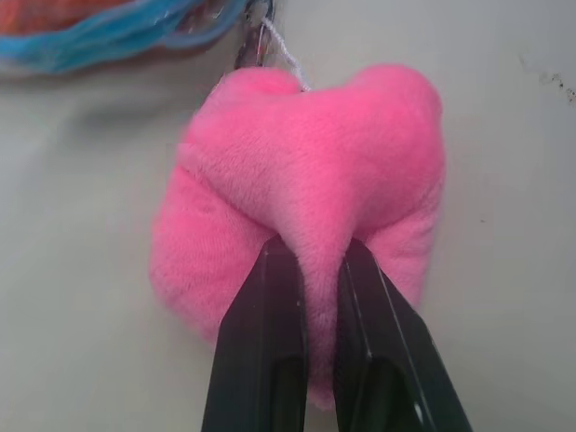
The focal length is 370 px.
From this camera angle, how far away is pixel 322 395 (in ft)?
0.235

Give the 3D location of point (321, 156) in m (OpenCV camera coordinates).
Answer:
(0.007, -0.013, 0.080)

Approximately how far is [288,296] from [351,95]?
5.5cm

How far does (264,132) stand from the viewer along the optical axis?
8.7 cm

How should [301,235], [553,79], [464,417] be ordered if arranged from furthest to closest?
1. [553,79]
2. [301,235]
3. [464,417]

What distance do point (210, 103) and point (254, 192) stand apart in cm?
3.8

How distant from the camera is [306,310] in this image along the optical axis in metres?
0.071

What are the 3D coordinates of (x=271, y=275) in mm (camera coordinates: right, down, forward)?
(-3, 11, 65)

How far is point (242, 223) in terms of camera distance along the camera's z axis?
0.312ft

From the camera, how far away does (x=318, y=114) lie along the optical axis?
8.5 centimetres

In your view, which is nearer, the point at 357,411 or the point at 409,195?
the point at 357,411

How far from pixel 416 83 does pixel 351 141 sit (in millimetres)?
35

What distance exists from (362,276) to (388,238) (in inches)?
1.42

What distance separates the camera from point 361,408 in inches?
2.43

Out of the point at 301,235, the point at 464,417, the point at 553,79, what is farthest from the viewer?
the point at 553,79

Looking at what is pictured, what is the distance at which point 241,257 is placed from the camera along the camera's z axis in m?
0.093

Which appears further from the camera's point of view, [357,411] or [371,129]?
[371,129]

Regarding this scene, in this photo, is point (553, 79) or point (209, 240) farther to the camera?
point (553, 79)

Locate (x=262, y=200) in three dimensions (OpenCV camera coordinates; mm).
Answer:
(-6, -4, 86)

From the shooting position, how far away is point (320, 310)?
70 mm

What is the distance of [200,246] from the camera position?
0.094m
